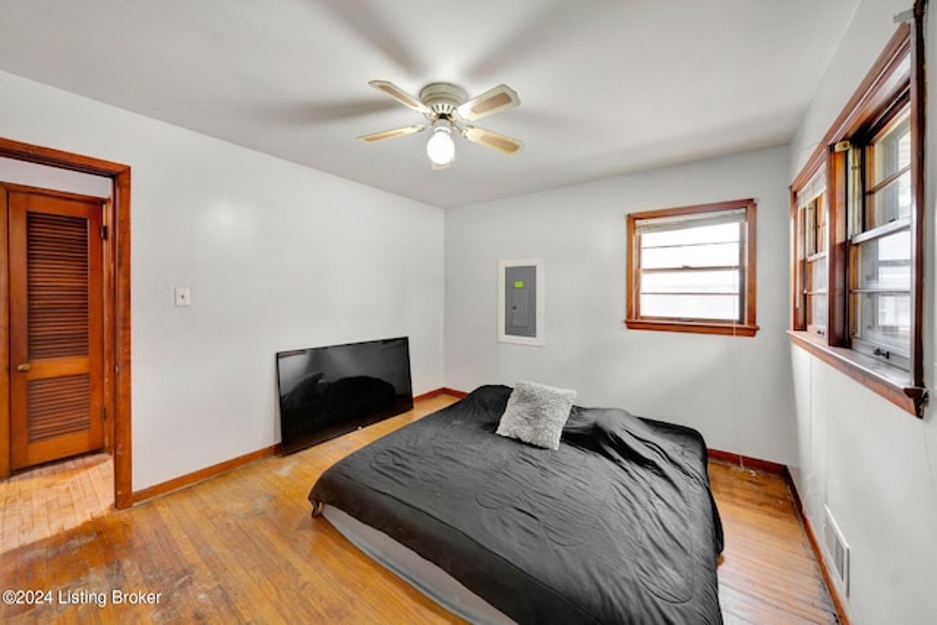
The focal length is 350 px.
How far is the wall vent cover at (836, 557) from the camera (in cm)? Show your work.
Endpoints: (825, 505), (847, 597)
Physical size ≈ 41.1 cm
Size in the image = sqrt((847 - 825)^2 + (597 - 505)^2) = 95 px
Distance = focal length * physical size / size in the image = 350 * 41.1 / 95 = 151.4 cm
